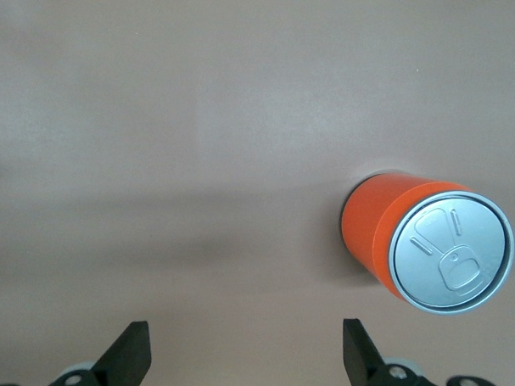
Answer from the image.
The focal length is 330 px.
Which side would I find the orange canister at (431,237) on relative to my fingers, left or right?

right

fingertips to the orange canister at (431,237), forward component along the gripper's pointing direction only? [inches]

roughly 9.9 inches

